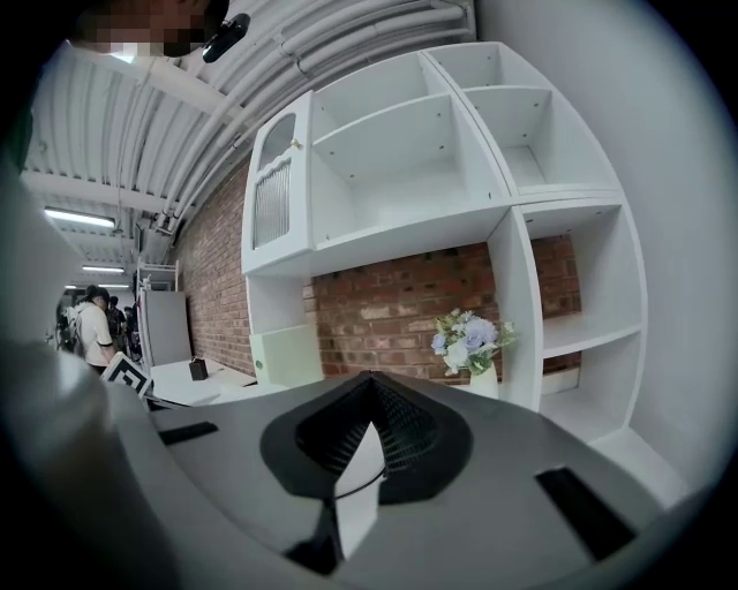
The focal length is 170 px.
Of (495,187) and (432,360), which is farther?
(432,360)

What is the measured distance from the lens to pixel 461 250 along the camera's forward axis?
0.54m

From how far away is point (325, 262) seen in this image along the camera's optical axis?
19.37 inches

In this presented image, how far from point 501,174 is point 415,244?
9.77 inches

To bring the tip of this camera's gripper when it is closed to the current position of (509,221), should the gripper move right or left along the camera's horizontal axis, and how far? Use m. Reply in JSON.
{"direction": "right", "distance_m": 0.263}

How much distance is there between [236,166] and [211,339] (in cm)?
170.7

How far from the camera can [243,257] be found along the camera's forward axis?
1.575 ft

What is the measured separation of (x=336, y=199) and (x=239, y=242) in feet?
3.38

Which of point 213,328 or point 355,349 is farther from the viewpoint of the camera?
point 213,328

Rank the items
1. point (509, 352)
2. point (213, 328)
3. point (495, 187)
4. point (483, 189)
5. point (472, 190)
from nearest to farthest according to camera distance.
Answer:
1. point (495, 187)
2. point (483, 189)
3. point (509, 352)
4. point (472, 190)
5. point (213, 328)

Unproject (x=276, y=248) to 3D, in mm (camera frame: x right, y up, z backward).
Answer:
(-243, 101, -411)

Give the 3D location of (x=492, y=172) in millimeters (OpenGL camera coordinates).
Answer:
(221, 208, -241)

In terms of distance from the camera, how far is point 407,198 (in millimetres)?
548

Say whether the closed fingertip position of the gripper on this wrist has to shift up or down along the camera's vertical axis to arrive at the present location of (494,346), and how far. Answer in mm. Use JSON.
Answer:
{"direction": "down", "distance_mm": 53}

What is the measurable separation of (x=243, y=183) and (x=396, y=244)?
1531 mm

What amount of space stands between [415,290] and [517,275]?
35.2 cm

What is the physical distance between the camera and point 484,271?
20.17 inches

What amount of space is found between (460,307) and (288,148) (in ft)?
2.48

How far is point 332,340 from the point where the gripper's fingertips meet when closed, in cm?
67.7

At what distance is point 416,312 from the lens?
0.60 meters

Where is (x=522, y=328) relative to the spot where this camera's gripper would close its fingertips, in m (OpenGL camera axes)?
(0.302, -0.028, -0.162)

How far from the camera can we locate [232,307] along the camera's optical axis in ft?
3.59

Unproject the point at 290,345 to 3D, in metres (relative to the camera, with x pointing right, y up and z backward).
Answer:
(-0.268, -0.192, -0.533)

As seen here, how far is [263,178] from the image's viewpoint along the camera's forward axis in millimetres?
472

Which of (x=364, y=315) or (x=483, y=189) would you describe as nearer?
(x=483, y=189)

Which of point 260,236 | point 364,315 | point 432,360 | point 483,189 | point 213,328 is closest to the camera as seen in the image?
point 483,189

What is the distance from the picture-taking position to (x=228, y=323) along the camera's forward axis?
1.12 meters
